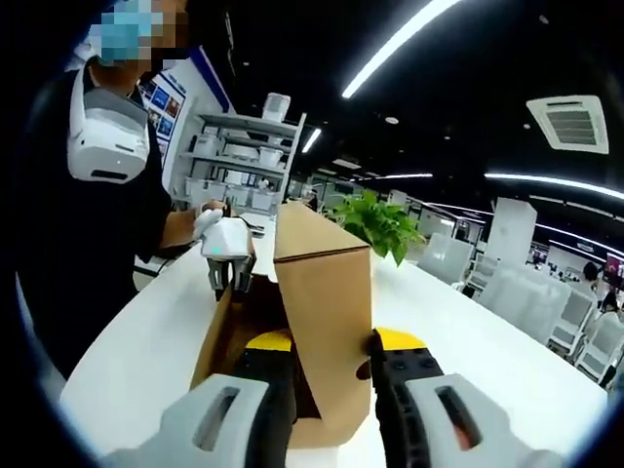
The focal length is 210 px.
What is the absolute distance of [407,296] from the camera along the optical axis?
0.686 m

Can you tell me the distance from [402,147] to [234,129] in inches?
127.53

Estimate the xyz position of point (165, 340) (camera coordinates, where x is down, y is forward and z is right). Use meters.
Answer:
(0.163, 0.218, -0.258)

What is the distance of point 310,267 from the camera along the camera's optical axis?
8.3 centimetres

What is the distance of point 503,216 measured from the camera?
380.8 cm

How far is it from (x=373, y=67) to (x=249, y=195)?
6.823 feet

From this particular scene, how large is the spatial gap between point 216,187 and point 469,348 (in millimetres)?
2732

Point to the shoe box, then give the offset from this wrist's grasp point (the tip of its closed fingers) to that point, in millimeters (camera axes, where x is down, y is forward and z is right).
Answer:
(317,331), offset (-11, -38, -16)

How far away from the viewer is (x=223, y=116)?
6.678 feet

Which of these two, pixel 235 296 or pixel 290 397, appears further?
pixel 235 296

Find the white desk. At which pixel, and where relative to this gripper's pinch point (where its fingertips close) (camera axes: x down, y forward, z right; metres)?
[468,361], offset (0.233, 0.202, 0.317)

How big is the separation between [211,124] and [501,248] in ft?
21.217

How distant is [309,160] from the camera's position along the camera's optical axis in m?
4.853

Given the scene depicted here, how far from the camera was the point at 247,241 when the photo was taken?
0.306m

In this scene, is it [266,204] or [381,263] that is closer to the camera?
[381,263]

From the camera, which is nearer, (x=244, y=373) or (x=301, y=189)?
(x=244, y=373)

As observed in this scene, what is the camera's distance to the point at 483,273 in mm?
2442

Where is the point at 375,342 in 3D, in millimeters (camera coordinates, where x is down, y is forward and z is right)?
(55, 95, 25)

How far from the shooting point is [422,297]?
2.310 ft
